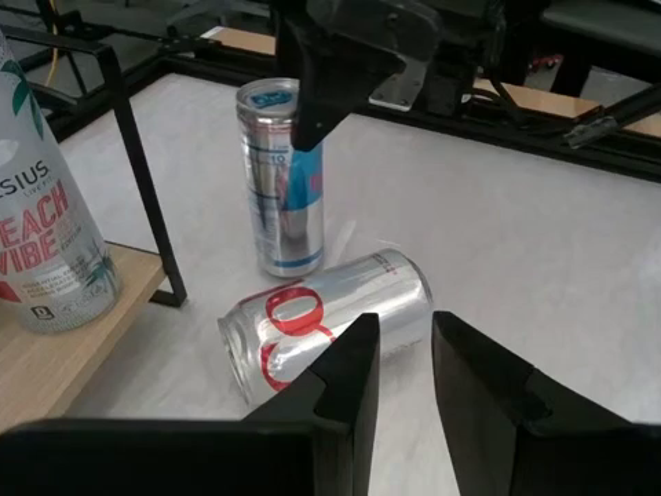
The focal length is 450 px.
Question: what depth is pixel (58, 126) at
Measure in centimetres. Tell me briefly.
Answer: The distance between the lens and pixel (58, 126) is 47.5cm.

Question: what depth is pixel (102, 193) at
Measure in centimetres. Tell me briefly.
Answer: Pixel (102, 193) appears at a camera distance of 42.2cm.

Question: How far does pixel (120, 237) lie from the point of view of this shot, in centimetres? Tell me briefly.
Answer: The camera sees pixel (120, 237) at a depth of 38.3cm.

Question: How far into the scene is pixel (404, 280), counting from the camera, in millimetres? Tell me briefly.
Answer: The camera sees pixel (404, 280) at a depth of 269mm.

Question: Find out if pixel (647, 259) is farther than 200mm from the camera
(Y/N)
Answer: Y

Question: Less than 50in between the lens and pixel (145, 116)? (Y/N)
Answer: Y

